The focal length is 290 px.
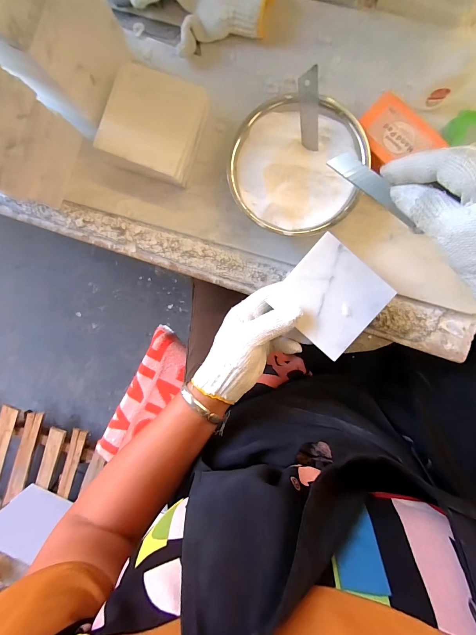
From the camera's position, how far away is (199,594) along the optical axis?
150 millimetres

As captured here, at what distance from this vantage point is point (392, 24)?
1.121 feet

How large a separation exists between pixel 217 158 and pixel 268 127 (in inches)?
2.86

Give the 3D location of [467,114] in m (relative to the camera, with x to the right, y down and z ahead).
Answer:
(0.246, -0.218, 0.307)

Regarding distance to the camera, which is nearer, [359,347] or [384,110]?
[384,110]

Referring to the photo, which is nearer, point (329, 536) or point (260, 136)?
point (329, 536)

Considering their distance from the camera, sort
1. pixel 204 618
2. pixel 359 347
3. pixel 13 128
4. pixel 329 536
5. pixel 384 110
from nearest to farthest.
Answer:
pixel 204 618 → pixel 329 536 → pixel 13 128 → pixel 384 110 → pixel 359 347

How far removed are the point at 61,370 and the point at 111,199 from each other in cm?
121.4

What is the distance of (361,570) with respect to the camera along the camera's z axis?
16.5 cm

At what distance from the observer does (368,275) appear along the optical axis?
1.003 feet

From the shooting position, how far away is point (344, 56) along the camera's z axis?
1.137ft

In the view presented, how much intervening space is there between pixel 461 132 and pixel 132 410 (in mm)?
635

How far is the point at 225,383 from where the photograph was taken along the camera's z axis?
0.303 metres

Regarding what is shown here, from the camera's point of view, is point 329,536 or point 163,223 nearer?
point 329,536

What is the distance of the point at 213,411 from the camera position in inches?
12.41

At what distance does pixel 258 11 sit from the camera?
320 millimetres

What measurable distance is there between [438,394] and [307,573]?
0.361m

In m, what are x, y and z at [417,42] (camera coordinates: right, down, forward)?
(0.213, -0.326, 0.340)

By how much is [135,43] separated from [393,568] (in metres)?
0.564

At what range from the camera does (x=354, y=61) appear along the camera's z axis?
0.347 m

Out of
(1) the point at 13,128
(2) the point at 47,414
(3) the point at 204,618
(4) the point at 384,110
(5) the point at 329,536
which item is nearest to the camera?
(3) the point at 204,618

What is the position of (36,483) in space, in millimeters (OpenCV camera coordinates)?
(-818, 675, 1163)

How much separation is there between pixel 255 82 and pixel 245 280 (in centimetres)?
24.0
